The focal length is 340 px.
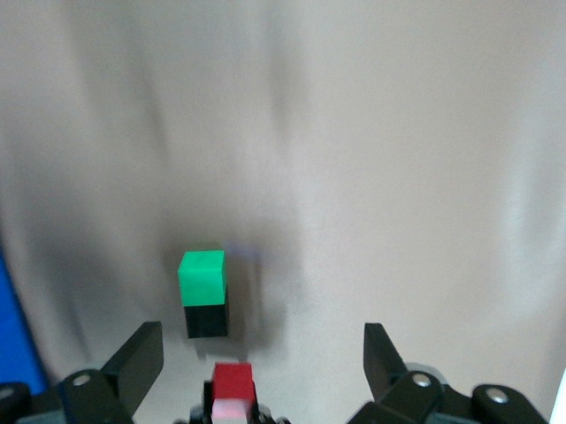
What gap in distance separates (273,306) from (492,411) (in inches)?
9.40

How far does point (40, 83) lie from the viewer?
9.21 inches

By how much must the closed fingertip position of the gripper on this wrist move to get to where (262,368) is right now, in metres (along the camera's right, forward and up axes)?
(-0.013, 0.175, -0.090)

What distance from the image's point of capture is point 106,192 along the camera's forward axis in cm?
26.4

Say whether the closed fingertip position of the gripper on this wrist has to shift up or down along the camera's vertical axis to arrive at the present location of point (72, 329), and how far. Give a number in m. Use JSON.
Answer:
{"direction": "down", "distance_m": 0.040}

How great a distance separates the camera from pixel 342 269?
0.314 metres

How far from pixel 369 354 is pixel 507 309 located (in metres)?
0.293

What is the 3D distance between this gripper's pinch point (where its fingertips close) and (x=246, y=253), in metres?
0.138

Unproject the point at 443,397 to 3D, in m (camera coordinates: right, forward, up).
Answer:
(0.046, 0.099, -0.053)

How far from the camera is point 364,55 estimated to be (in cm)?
25.0

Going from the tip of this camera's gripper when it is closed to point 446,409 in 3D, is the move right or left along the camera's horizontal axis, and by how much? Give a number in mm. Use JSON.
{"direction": "right", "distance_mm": 57}

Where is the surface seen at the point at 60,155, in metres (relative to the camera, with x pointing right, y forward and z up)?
(-0.166, 0.251, 0.045)

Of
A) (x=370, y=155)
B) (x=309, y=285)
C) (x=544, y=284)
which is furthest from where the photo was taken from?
(x=544, y=284)

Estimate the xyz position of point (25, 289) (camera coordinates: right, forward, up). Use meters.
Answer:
(-0.218, 0.284, -0.062)

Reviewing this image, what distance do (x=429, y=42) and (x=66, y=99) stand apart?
266 millimetres

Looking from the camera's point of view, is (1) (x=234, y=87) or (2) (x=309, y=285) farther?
(2) (x=309, y=285)

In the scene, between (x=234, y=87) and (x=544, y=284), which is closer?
(x=234, y=87)

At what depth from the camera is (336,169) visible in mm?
281

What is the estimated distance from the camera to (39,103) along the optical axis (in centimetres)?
23.8

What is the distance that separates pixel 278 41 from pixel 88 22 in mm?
126

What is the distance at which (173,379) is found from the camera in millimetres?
333

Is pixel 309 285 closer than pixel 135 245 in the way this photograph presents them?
No

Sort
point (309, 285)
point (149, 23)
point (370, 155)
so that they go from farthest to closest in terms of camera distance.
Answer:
point (309, 285) → point (370, 155) → point (149, 23)

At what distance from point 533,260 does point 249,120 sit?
30.7 centimetres

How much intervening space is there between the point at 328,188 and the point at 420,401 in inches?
8.13

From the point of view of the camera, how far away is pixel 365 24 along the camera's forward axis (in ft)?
0.796

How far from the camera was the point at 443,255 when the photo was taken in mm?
325
